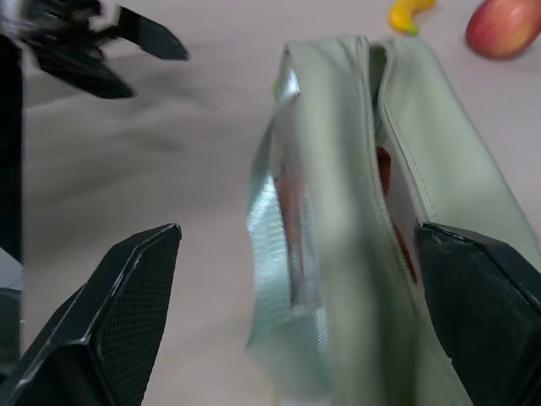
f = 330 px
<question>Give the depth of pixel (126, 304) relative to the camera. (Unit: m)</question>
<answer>0.066</answer>
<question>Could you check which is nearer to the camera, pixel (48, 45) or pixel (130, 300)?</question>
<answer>pixel (130, 300)</answer>
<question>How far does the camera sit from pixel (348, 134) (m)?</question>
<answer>0.138</answer>
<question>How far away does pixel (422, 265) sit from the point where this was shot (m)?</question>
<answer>0.095</answer>
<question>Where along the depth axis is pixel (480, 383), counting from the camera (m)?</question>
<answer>0.068</answer>
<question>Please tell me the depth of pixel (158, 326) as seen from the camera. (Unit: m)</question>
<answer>0.082</answer>
